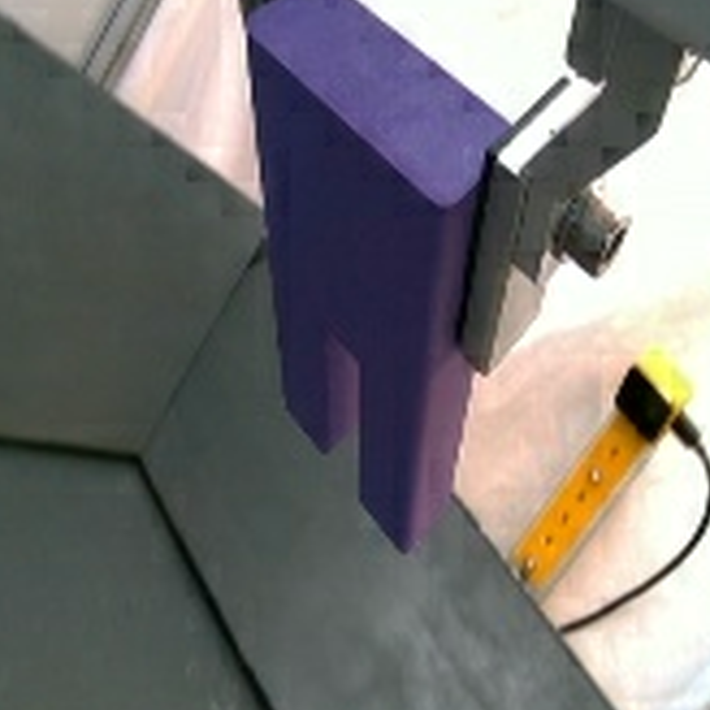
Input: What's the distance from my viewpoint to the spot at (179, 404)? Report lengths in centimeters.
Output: 57.6 cm
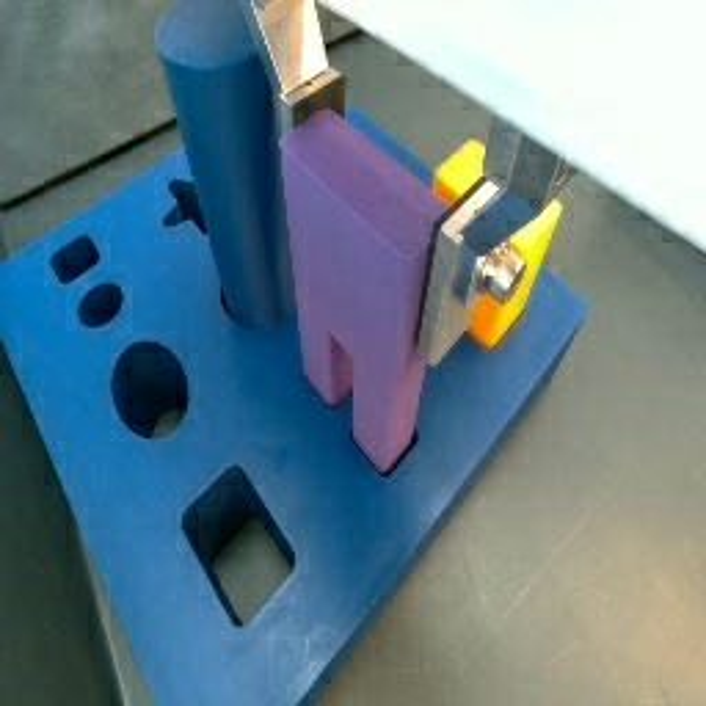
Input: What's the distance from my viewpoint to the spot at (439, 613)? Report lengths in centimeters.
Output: 20.3 cm
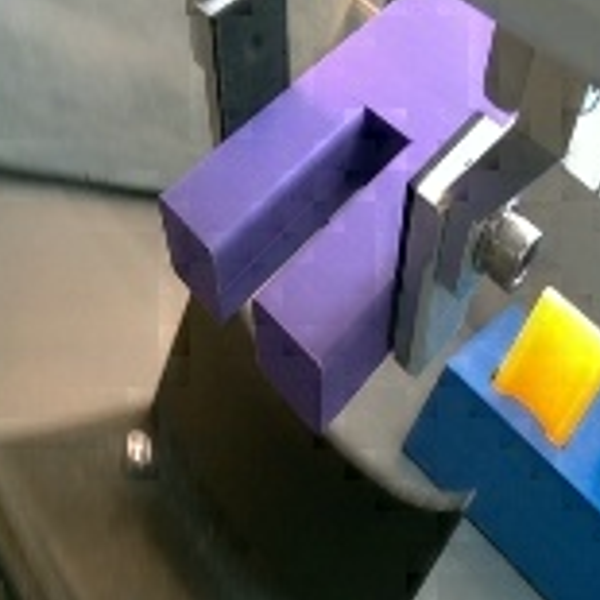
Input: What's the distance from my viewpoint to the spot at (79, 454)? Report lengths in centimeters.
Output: 21.2 cm
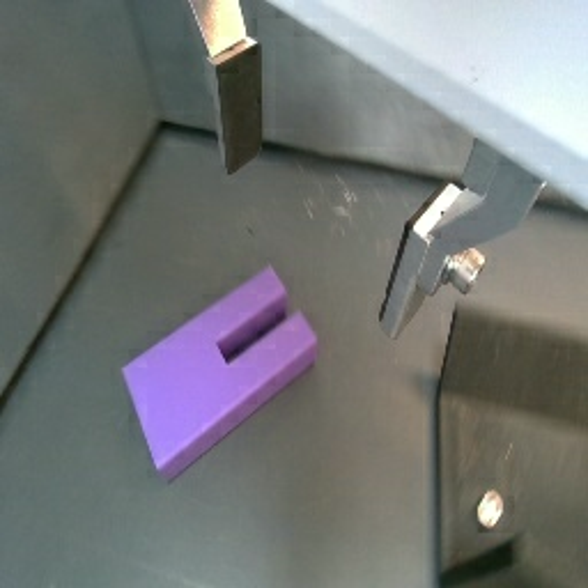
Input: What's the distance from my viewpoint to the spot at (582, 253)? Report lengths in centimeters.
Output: 26.9 cm
